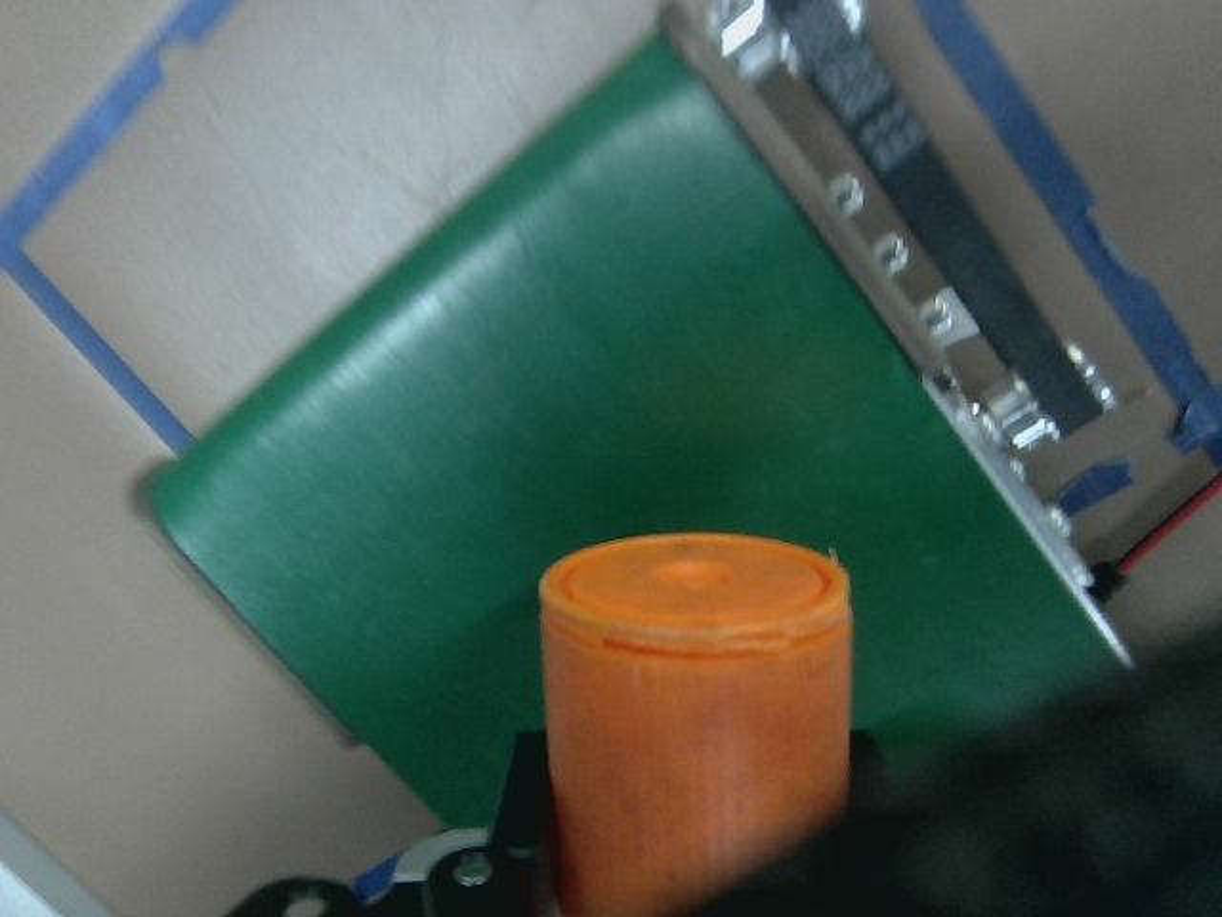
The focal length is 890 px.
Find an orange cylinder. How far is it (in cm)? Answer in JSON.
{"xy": [697, 663], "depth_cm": 11.6}
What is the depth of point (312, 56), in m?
0.216
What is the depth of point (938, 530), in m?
0.159
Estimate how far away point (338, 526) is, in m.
0.175
